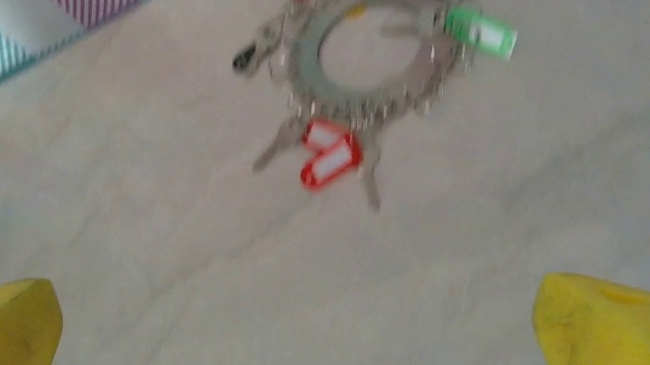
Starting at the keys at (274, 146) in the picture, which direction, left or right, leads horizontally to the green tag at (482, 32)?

right

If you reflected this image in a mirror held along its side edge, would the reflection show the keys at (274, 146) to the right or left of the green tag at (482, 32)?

right

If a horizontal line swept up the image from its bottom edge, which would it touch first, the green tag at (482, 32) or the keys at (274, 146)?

the keys

